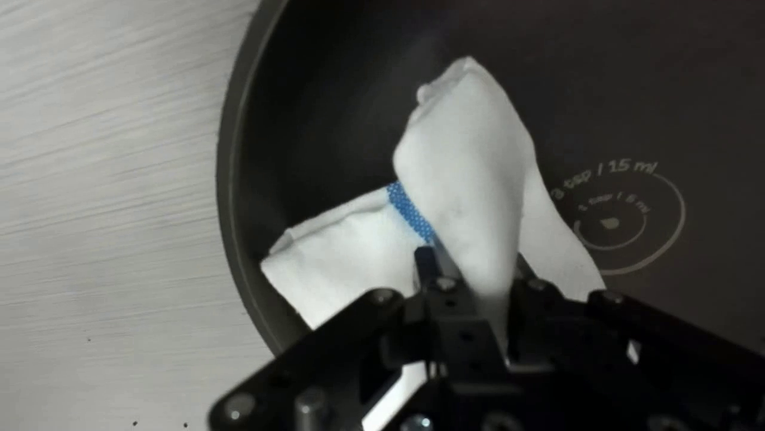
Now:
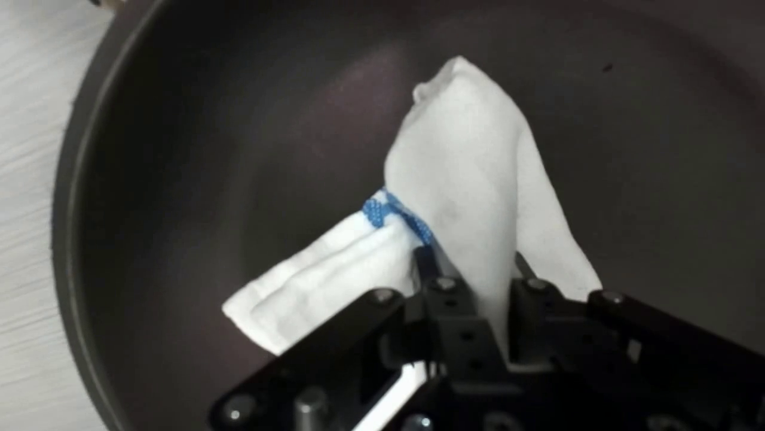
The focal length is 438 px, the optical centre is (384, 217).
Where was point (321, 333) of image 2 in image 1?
on the gripper
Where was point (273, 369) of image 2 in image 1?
on the gripper
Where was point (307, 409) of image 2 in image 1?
on the gripper
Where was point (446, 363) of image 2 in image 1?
on the gripper
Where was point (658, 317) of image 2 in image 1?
on the gripper
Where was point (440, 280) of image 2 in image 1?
on the gripper
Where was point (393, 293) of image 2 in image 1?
on the gripper
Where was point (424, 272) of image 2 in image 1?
on the gripper
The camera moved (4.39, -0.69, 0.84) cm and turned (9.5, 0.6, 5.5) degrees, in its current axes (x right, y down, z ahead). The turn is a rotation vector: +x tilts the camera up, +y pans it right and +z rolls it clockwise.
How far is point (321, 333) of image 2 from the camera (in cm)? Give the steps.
In image 1: it moves with the camera, so can't triangulate
Estimated depth ≈ 10.4 cm
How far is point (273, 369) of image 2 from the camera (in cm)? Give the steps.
In image 1: it moves with the camera, so can't triangulate
Estimated depth ≈ 9.2 cm
